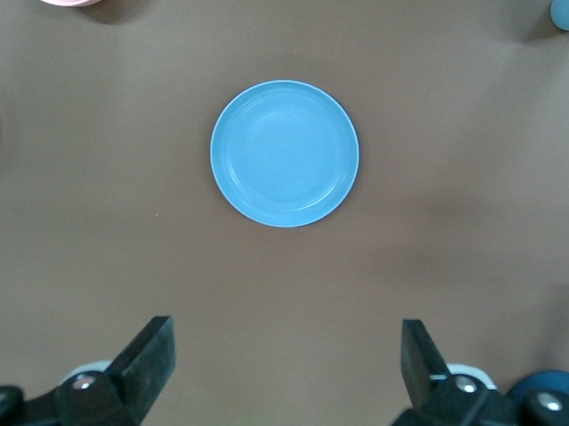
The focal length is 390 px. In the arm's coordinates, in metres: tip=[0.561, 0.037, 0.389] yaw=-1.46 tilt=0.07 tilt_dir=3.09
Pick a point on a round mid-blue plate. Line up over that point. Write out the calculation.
Round mid-blue plate: at (285, 145)
Where the gripper would land: (309, 178)
Offset right in the image ≈ -0.033 m
Offset up in the image ≈ 0.046 m
Image right, in the arm's axes = (cos(yaw), sin(yaw)) = (cos(-1.46), sin(-1.46)) = (0.111, -0.994)
Image up, in the arm's axes = (-sin(yaw), cos(yaw)) = (0.994, 0.111)
Move = offset right × image right + offset up × image up = -0.033 × (0.111, -0.994) + 0.046 × (0.994, 0.111) = (0.042, 0.038) m
Target = tip + move = (0.561, 0.037) + (0.042, 0.038) = (0.603, 0.075) m
Length of the move = √(0.042² + 0.038²) = 0.057 m
Lined up already (within 0.02 m)? 0.057 ≥ 0.02, so no
